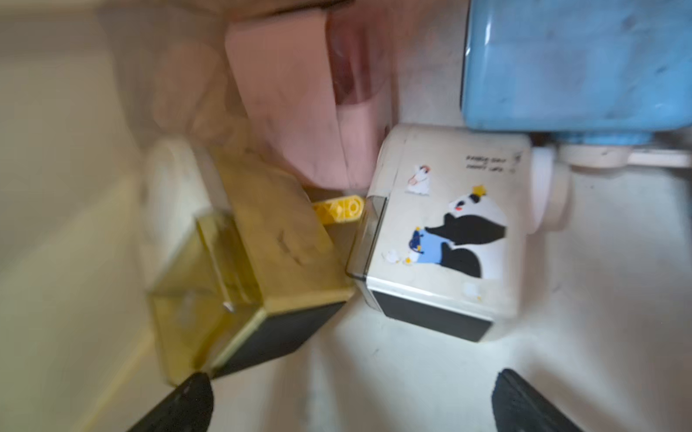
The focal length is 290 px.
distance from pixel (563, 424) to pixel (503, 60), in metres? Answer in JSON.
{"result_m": 0.111}
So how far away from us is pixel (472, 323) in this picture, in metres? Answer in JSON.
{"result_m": 0.108}
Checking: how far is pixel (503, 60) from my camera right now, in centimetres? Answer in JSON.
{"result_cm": 11.1}
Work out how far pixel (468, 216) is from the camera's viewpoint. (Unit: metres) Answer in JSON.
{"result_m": 0.113}
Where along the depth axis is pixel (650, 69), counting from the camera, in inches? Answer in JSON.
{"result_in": 3.8}
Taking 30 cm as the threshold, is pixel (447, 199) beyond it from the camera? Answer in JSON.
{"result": false}
